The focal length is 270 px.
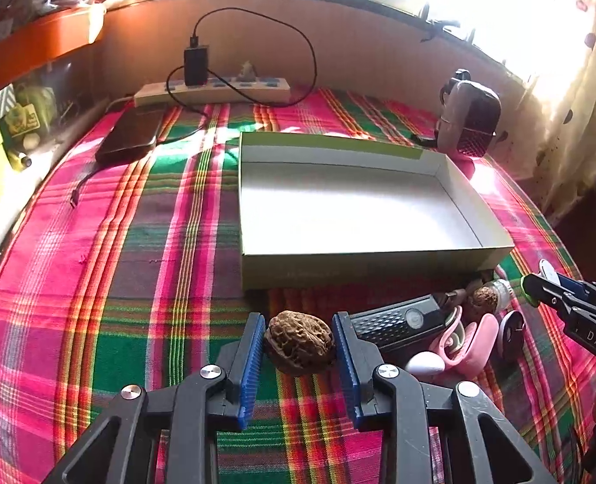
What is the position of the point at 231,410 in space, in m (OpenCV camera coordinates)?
(-0.019, 0.048, 0.065)

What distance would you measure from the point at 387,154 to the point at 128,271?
0.271 meters

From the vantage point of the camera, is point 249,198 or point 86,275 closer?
point 86,275

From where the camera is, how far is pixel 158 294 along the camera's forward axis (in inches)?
6.11

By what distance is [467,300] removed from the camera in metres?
0.172

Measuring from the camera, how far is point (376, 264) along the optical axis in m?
0.167

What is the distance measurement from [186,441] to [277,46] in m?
0.564

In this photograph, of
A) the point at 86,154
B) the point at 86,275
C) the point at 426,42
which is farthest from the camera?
the point at 426,42

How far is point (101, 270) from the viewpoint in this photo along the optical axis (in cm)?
15.7

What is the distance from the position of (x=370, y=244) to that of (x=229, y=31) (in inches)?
18.50

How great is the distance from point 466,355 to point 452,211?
0.179 metres

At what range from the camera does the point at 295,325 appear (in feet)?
0.347

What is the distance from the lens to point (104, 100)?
1.271 ft

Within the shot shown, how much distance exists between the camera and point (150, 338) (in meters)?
0.135

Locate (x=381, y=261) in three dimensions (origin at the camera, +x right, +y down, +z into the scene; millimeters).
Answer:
(53, 12, 165)

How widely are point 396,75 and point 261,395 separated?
615mm

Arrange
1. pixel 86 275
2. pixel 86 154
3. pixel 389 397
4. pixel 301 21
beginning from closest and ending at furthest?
pixel 389 397, pixel 86 275, pixel 86 154, pixel 301 21

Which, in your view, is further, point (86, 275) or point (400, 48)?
point (400, 48)

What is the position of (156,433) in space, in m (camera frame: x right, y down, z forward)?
(-0.045, 0.060, 0.060)

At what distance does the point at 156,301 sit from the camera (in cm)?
15.2

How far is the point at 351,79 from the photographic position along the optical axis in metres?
0.485

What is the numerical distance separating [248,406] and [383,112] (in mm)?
521

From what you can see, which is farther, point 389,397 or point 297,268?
point 297,268
